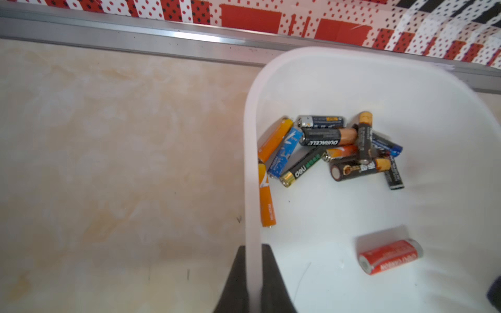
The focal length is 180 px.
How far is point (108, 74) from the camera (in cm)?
14.9
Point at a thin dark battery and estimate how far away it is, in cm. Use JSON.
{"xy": [306, 121], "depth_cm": 14.9}
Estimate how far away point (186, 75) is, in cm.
16.1
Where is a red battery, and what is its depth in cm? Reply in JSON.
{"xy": [388, 257], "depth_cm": 12.9}
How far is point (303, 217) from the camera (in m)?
0.137
